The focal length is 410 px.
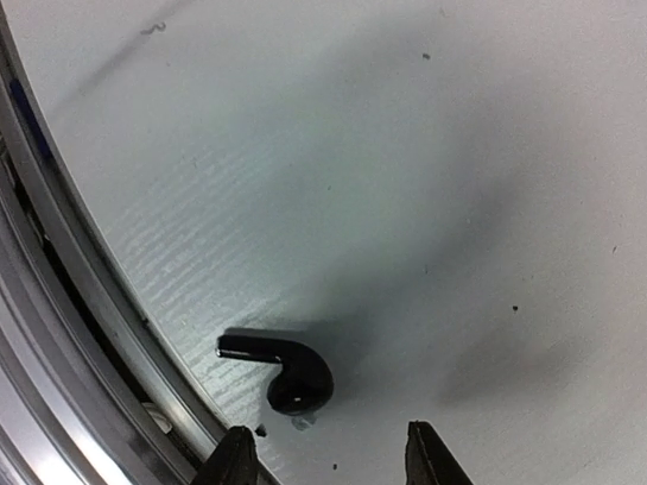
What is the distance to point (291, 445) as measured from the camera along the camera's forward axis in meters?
0.105

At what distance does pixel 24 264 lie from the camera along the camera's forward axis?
0.111m

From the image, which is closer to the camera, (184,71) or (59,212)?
(184,71)

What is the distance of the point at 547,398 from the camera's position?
3.93 inches

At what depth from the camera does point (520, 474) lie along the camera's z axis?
10.2cm

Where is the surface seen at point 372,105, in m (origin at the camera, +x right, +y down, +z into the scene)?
(0.012, -0.034, 0.098)

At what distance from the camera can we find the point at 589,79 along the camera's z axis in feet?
0.306

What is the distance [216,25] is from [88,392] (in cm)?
11.4

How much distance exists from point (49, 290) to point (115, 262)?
0.114 feet

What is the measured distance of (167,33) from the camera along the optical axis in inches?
3.96

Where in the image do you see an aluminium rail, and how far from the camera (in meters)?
[45, 297], 0.111 meters

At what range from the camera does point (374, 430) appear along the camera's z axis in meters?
0.103

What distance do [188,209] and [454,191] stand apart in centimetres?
6.8

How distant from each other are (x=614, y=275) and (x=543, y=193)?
0.034 meters

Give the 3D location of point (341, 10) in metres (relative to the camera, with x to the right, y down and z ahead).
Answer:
(0.004, -0.062, 0.097)

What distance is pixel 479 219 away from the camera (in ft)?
0.322

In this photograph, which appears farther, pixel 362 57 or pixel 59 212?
pixel 59 212
